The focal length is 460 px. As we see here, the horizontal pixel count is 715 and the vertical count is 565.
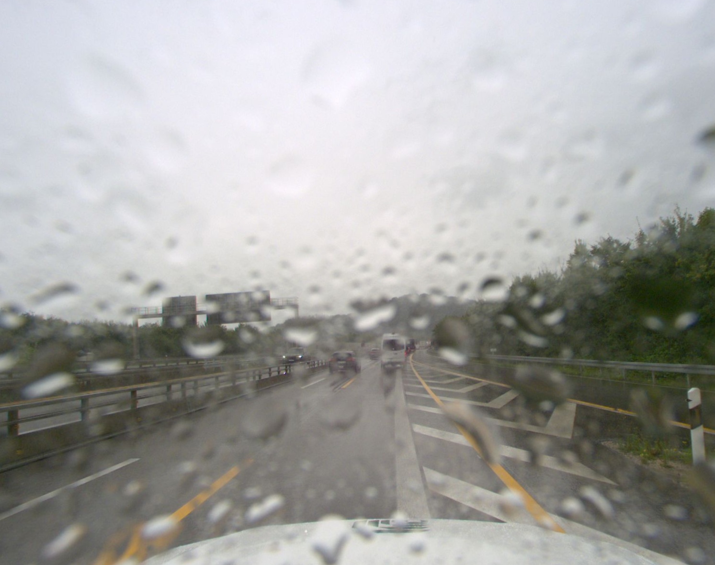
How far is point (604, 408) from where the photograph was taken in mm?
10652

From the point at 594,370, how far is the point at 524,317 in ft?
63.4

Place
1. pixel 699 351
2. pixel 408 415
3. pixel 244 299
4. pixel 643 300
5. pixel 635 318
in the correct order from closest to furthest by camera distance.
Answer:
pixel 408 415 < pixel 699 351 < pixel 643 300 < pixel 635 318 < pixel 244 299

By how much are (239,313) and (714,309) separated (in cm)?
5656

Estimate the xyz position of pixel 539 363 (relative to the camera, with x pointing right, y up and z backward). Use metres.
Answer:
(12.61, -5.53, -30.82)

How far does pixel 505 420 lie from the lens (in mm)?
9118

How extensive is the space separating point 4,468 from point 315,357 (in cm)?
2430

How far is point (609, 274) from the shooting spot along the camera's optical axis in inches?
1131

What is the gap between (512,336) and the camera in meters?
45.9

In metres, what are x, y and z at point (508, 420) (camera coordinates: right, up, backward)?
(3.11, -2.79, -9.04)

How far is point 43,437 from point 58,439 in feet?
0.82

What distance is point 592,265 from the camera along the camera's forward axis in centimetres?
2941

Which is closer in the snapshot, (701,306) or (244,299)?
(701,306)

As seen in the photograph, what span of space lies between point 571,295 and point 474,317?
35.5m

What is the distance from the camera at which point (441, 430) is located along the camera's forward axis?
803cm

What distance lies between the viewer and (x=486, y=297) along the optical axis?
180 ft

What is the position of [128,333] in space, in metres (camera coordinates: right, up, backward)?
(-32.55, -7.62, -68.15)

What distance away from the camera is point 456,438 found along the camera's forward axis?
7.35 m

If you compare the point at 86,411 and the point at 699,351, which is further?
the point at 699,351

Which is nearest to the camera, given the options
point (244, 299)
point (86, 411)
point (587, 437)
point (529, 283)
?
point (587, 437)

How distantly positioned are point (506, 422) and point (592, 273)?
2421 centimetres

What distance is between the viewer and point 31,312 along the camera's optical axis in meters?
52.6

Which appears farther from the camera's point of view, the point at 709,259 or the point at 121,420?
the point at 709,259
